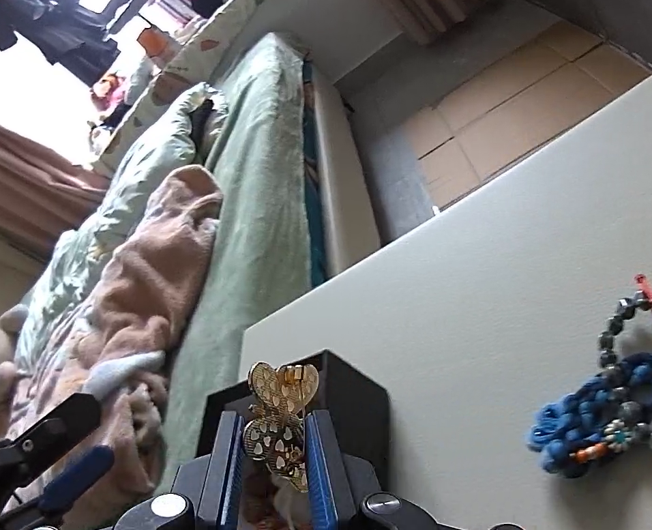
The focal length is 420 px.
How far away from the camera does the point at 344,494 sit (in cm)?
7.8

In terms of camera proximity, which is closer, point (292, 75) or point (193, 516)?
point (193, 516)

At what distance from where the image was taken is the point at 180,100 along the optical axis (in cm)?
98.1

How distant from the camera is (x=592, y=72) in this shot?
836mm

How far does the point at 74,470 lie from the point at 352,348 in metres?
0.20

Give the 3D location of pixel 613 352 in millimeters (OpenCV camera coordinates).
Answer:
(131, 34, 154)

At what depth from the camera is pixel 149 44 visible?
1549 millimetres

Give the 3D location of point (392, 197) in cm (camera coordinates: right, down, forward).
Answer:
(18.5, -18.7, 114.5)

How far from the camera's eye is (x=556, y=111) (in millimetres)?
871

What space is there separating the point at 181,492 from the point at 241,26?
5.663ft

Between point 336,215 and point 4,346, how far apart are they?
134.0 centimetres

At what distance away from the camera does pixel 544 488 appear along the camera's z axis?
0.496ft

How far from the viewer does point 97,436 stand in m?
0.37

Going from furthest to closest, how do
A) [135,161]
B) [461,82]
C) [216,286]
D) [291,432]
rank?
[461,82]
[135,161]
[216,286]
[291,432]

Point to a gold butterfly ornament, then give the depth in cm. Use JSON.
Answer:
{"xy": [282, 415], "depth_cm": 11.5}

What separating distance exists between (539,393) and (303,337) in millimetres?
193

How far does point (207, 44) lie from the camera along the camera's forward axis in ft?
4.90

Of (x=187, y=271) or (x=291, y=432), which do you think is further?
(x=187, y=271)
